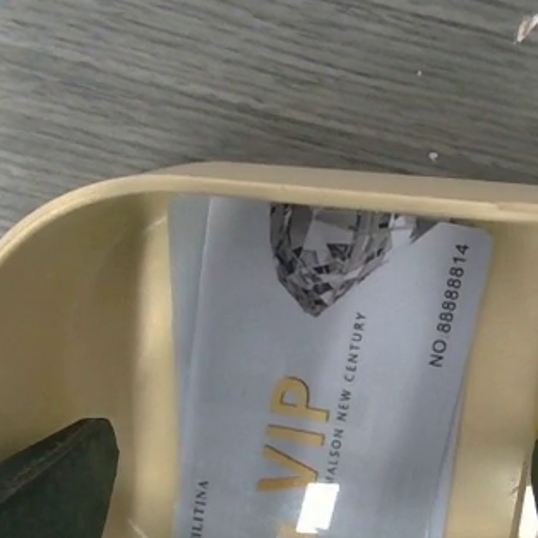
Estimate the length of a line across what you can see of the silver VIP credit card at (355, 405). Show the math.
Real size ≈ 5.7 cm
Endpoints: (177, 384), (454, 418)
Apparent size = √((454 − 177)² + (418 − 384)²) = 279 px
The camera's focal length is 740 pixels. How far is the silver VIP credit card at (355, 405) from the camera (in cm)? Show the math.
Distance = focal length × real size ÷ apparent size = 740 × 5.7 ÷ 279 = 15.1 cm
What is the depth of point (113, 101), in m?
0.14
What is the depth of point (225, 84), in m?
0.14
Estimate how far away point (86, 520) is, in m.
0.14
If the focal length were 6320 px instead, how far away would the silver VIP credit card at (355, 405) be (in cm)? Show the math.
Distance = focal length × real size ÷ apparent size = 6320 × 5.7 ÷ 279 = 129.1 cm
